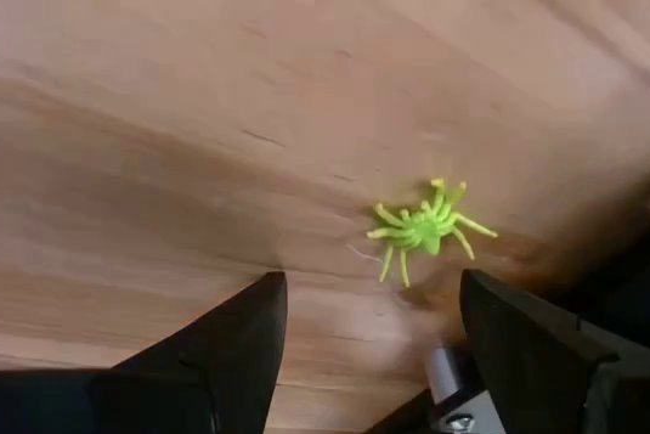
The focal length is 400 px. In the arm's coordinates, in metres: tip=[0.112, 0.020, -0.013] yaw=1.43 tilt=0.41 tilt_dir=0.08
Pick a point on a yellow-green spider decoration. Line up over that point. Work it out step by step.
Yellow-green spider decoration: pixel (422, 231)
Where the gripper would land: (378, 280)
Offset right in the image ~ 0.009 m
Offset up in the image ~ 0.020 m
Image right, in the arm's axes = (cos(yaw), sin(yaw)) = (cos(1.43), sin(1.43)) = (0.140, 0.990)
Image up, in the arm's axes = (-sin(yaw), cos(yaw)) = (-0.990, 0.140)
Move = offset right * image right + offset up * image up = 0.009 * (0.140, 0.990) + 0.020 * (-0.990, 0.140) = (-0.019, 0.012) m
New position = tip + move = (0.112, 0.020) + (-0.019, 0.012) = (0.093, 0.032) m
Length of the move = sqrt((-0.019)**2 + 0.012**2) = 0.022 m
Lined up before moving (within 0.02 m)? 0.022 >= 0.02, so no
